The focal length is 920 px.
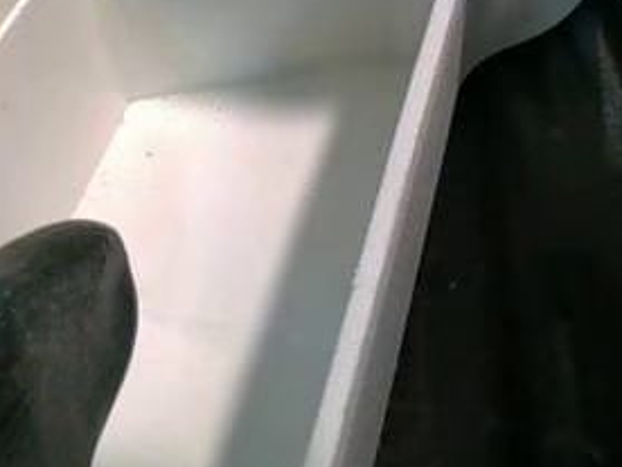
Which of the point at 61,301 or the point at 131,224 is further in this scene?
the point at 131,224

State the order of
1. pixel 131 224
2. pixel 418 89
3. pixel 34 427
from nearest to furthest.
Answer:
pixel 34 427
pixel 418 89
pixel 131 224

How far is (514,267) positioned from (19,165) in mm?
72

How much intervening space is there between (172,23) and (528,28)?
0.062 meters

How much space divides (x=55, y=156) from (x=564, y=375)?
0.077 meters

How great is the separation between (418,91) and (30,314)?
0.052 metres

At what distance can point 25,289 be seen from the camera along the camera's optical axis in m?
0.081

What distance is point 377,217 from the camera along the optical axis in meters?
0.098

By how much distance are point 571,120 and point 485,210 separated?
0.023 metres

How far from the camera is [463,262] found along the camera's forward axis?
141 mm

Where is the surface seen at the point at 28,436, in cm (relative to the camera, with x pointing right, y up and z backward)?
(-2.2, -1.6, -7.4)

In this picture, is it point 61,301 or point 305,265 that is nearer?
point 61,301

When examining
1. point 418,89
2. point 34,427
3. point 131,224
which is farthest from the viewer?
point 131,224

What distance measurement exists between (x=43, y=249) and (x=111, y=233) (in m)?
0.012

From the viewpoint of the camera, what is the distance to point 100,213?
15.3cm

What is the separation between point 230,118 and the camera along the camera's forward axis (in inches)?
6.32

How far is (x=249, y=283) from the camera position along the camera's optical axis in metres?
0.142

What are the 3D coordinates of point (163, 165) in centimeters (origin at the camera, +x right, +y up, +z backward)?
(-2.5, 1.2, -15.7)

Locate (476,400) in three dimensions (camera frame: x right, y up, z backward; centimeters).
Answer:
(2.2, -2.2, -12.5)

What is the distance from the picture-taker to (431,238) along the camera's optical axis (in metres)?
0.145

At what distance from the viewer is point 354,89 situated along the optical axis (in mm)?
160

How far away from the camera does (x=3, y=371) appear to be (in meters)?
0.072

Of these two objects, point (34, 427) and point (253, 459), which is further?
point (253, 459)
